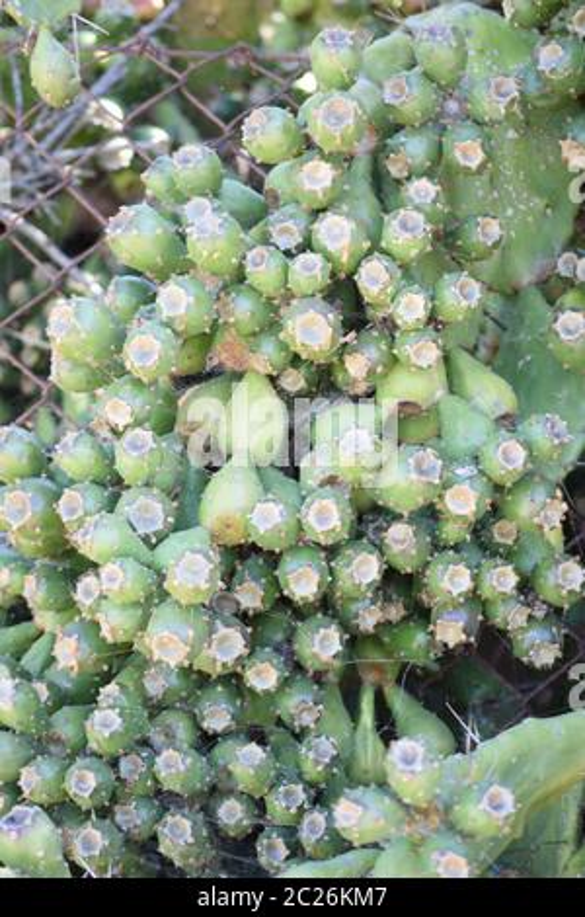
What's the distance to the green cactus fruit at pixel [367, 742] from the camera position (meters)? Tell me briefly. About 1.5 m from the camera.
